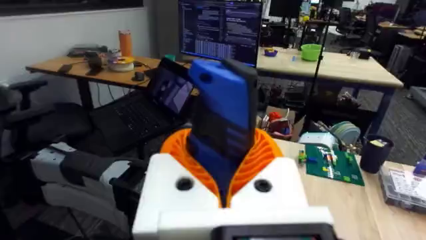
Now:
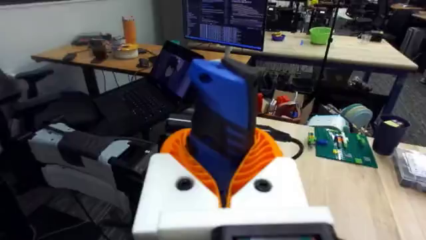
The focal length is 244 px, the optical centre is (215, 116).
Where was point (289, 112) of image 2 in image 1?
[281, 128]
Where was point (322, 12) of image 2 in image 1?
[313, 30]
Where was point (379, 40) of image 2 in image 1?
[366, 57]
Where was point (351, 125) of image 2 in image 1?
[340, 142]
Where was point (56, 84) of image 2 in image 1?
[49, 95]
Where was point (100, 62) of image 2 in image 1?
[96, 74]
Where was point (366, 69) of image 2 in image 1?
[355, 86]
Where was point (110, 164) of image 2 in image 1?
[111, 185]
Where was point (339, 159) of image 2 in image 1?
[328, 176]
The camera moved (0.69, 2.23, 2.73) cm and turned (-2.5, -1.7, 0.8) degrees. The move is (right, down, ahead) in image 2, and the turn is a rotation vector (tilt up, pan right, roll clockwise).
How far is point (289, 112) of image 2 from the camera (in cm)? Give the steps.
Match in image 1: (281, 128)
Lens distortion: small
Without the rotation = (281, 128) rotated by (2.5, 1.7, -0.8) degrees = (289, 116)
Shift in y = 116 - 112 = 4 px, too small to triangulate
Depth ~ 115.4 cm
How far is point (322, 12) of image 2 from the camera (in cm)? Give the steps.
Match in image 1: (313, 30)
Lens distortion: small
Without the rotation = (313, 30) rotated by (2.5, 1.7, -0.8) degrees = (322, 15)
Shift in y = 15 - 12 = 3 px, too small to triangulate
Depth ~ 286.5 cm
